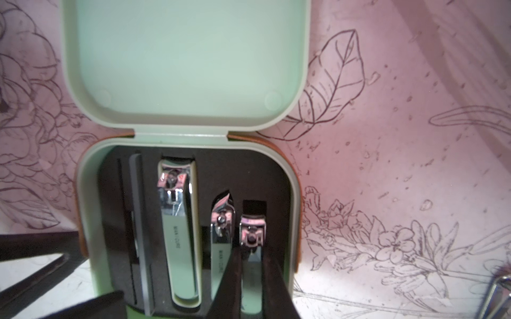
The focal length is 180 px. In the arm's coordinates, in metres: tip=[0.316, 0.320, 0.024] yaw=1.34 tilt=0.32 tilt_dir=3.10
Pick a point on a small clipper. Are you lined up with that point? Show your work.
Small clipper: at (252, 231)
Going straight down, the gripper lands at: (252, 258)
Error right in the image ≈ 0.000 m
Error up in the image ≈ 0.016 m
Image right, in the arm's axes = (cos(yaw), sin(yaw)) = (cos(1.34), sin(1.34)) = (0.229, 0.973)
Image up, in the arm's axes = (-sin(yaw), cos(yaw)) = (-0.973, 0.229)
Move = error right × image right + error up × image up = 0.000 × (0.229, 0.973) + 0.016 × (-0.973, 0.229) = (-0.016, 0.004) m
New position = tip + move = (0.316, 0.320) + (-0.016, 0.004) = (0.300, 0.324) m
Distance to move = √((-0.016)² + 0.004²) = 0.016 m
Lined up (within 0.02 m)? 0.016 < 0.02, so yes
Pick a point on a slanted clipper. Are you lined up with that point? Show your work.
Slanted clipper: at (221, 234)
Going straight down, the gripper lands at: (252, 258)
Error right in the image ≈ -0.016 m
Error up in the image ≈ 0.015 m
Image right, in the arm's axes = (cos(yaw), sin(yaw)) = (cos(1.34), sin(1.34)) = (0.229, 0.973)
Image up, in the arm's axes = (-sin(yaw), cos(yaw)) = (-0.973, 0.229)
Move = error right × image right + error up × image up = -0.016 × (0.229, 0.973) + 0.015 × (-0.973, 0.229) = (-0.018, -0.012) m
New position = tip + move = (0.316, 0.320) + (-0.018, -0.012) = (0.298, 0.308) m
Distance to move = √((-0.018)² + (-0.012)²) = 0.022 m
Lined up (within 0.02 m)? 0.022 ≥ 0.02, so no
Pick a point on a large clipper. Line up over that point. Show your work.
Large clipper: at (178, 234)
Going straight down, the gripper lands at: (252, 258)
Error right in the image ≈ -0.037 m
Error up in the image ≈ 0.014 m
Image right, in the arm's axes = (cos(yaw), sin(yaw)) = (cos(1.34), sin(1.34)) = (0.229, 0.973)
Image up, in the arm's axes = (-sin(yaw), cos(yaw)) = (-0.973, 0.229)
Move = error right × image right + error up × image up = -0.037 × (0.229, 0.973) + 0.014 × (-0.973, 0.229) = (-0.022, -0.033) m
New position = tip + move = (0.316, 0.320) + (-0.022, -0.033) = (0.294, 0.287) m
Distance to move = √((-0.022)² + (-0.033)²) = 0.040 m
Lined up before the move (within 0.02 m)? 0.040 ≥ 0.02, so no
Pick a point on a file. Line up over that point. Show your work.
File: at (139, 221)
Going straight down, the gripper lands at: (252, 258)
Error right in the image ≈ -0.059 m
Error up in the image ≈ 0.019 m
Image right, in the arm's axes = (cos(yaw), sin(yaw)) = (cos(1.34), sin(1.34)) = (0.229, 0.973)
Image up, in the arm's axes = (-sin(yaw), cos(yaw)) = (-0.973, 0.229)
Move = error right × image right + error up × image up = -0.059 × (0.229, 0.973) + 0.019 × (-0.973, 0.229) = (-0.032, -0.053) m
New position = tip + move = (0.316, 0.320) + (-0.032, -0.053) = (0.284, 0.267) m
Distance to move = √((-0.032)² + (-0.053)²) = 0.062 m
Lined up before the move (within 0.02 m)? 0.062 ≥ 0.02, so no
